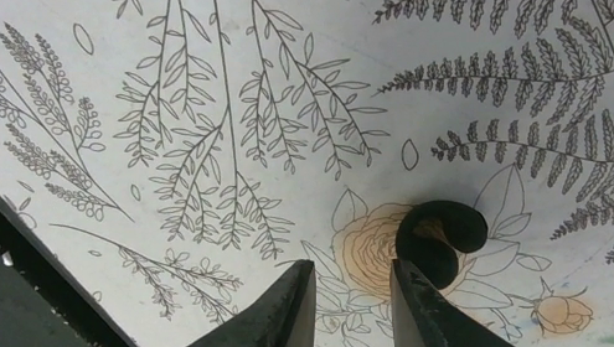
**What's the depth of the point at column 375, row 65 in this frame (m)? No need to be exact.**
~0.13 m

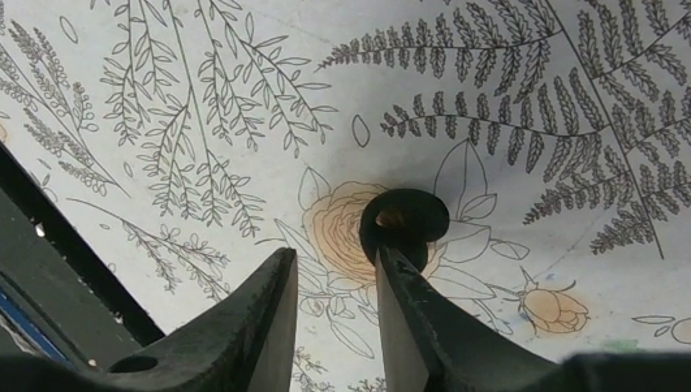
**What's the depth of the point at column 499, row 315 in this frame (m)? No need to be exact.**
~0.17 m

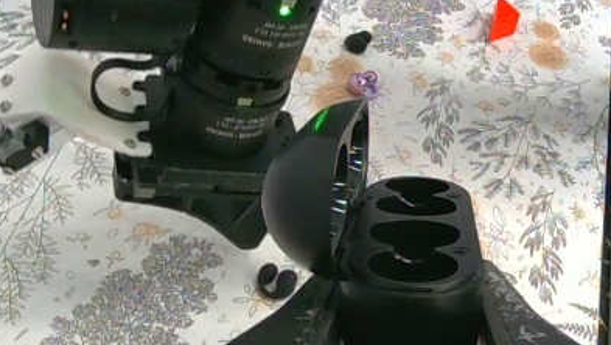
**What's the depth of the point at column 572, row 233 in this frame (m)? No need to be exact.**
~0.49 m

